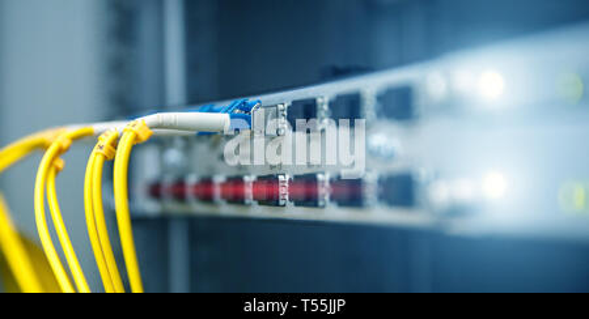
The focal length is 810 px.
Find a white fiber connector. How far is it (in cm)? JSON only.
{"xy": [190, 122], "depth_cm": 25.7}
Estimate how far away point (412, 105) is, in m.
0.341
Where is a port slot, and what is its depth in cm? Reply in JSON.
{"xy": [308, 190], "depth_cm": 28.3}
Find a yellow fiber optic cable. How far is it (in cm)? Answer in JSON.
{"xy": [122, 198], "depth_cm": 25.2}
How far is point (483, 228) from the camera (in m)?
0.364
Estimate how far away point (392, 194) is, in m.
0.358
